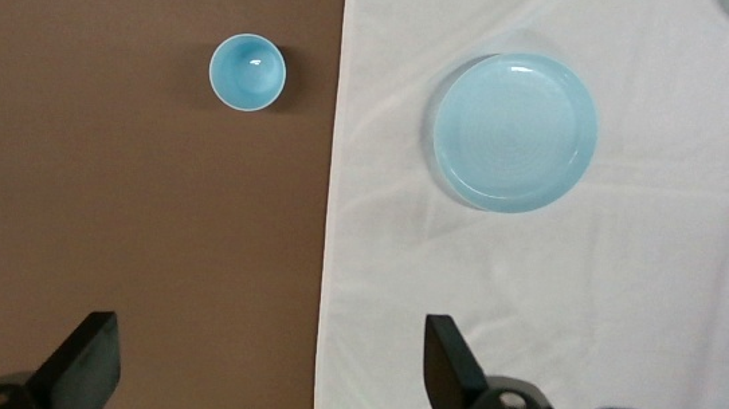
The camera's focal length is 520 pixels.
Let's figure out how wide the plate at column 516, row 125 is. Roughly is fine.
about 19cm
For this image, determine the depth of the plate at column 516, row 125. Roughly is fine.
about 60cm
